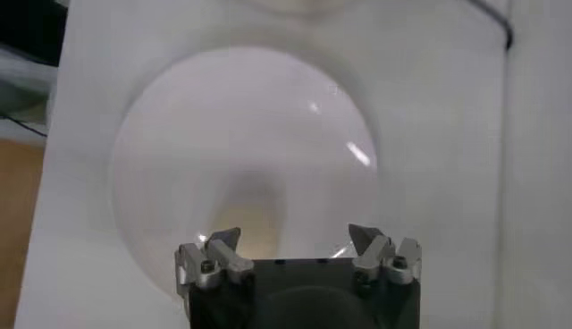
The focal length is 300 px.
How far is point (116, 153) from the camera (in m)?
0.331
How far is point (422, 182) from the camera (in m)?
0.402
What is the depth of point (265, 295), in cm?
13.2
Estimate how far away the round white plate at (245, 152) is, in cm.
35.9
